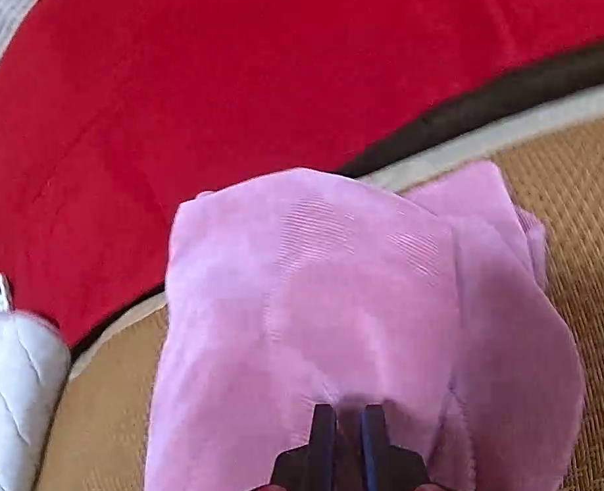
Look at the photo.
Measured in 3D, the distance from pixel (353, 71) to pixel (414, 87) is 5.7 cm.
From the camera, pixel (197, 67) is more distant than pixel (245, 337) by 24.9 cm.
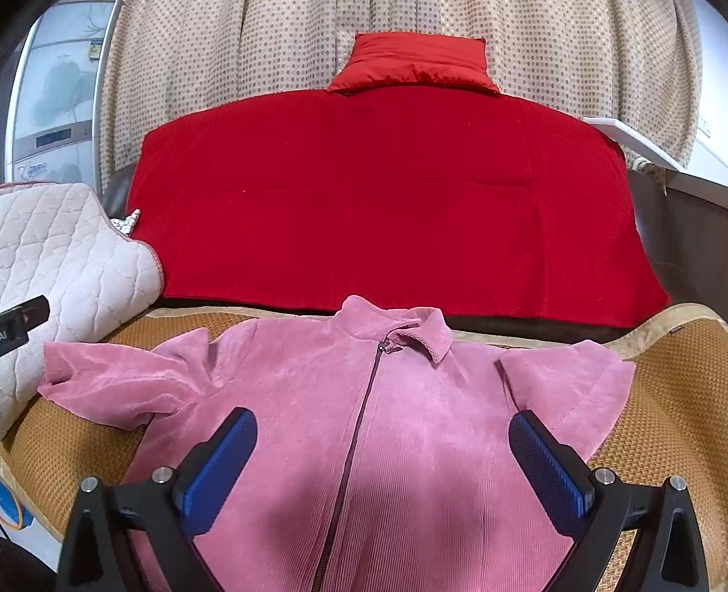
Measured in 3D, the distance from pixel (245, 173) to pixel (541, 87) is 98.0 cm.
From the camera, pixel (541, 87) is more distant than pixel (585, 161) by 21.7 cm.
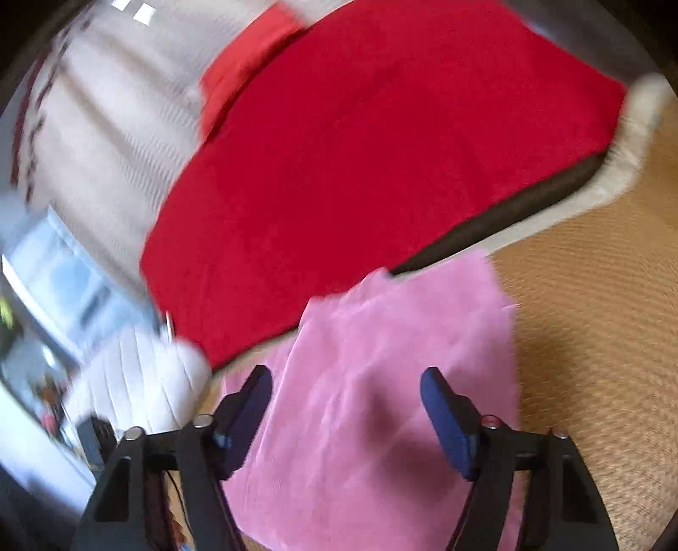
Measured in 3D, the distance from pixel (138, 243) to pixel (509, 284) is 147.3 cm.
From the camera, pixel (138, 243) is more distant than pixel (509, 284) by 76.4 cm.
